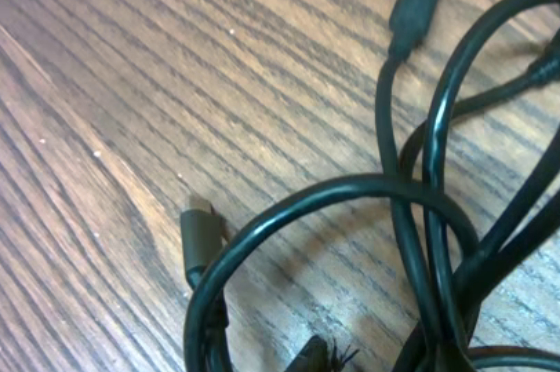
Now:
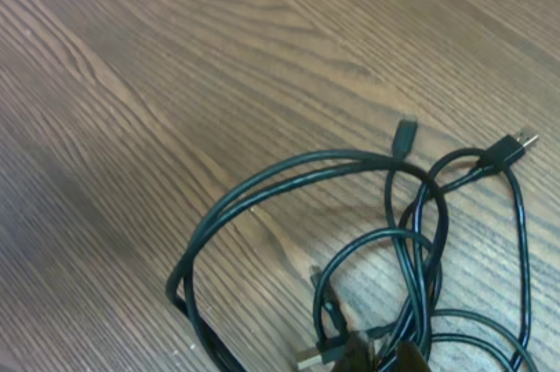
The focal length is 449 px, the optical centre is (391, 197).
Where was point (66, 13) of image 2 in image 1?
out of view
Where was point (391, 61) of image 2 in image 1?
out of view
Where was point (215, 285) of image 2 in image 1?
[14, 303]
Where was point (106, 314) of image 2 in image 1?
out of view
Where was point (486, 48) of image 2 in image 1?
out of view
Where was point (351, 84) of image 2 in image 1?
out of view
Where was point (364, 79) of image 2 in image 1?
out of view
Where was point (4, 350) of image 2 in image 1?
out of view
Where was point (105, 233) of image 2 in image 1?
out of view
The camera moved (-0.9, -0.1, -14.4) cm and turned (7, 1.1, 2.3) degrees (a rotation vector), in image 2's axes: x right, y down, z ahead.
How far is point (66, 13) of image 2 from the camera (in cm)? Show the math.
In image 1: out of view, so can't triangulate
Depth by eye ≈ 33.9 cm
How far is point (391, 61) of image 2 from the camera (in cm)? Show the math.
In image 1: out of view, so can't triangulate
Depth by eye ≈ 31.5 cm
